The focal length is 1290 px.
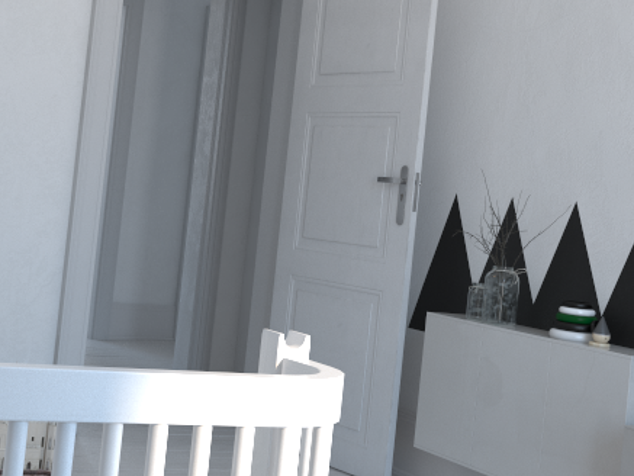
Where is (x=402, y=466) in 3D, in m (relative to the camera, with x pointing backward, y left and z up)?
(-4.73, -0.30, -0.82)

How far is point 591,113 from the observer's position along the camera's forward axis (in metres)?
4.03

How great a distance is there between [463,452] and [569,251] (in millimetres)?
717

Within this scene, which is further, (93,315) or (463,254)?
(93,315)

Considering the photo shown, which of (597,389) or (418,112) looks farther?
(418,112)

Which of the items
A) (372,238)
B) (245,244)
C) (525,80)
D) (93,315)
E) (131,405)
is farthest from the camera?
(93,315)

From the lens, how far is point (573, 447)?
12.3 ft

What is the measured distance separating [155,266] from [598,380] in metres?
4.85

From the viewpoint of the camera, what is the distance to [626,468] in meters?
3.44

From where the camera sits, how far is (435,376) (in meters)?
4.34

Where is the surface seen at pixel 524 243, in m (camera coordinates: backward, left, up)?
(-4.27, -0.67, -0.01)

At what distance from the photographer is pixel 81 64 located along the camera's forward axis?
4739 mm

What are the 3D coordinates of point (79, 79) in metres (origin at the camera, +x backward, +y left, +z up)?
(-4.74, 0.89, 0.59)

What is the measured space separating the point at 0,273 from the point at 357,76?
59.4 inches

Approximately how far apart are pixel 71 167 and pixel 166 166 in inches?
134

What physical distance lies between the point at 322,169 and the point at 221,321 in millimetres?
1578

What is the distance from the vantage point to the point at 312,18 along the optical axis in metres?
5.05

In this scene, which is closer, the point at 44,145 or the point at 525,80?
the point at 525,80

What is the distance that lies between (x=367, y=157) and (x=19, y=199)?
1286 millimetres

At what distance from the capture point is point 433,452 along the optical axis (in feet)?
14.2

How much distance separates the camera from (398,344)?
4524 millimetres

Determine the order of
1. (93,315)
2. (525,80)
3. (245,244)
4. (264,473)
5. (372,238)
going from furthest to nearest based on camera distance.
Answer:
(93,315)
(245,244)
(372,238)
(525,80)
(264,473)

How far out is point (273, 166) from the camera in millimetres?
5282
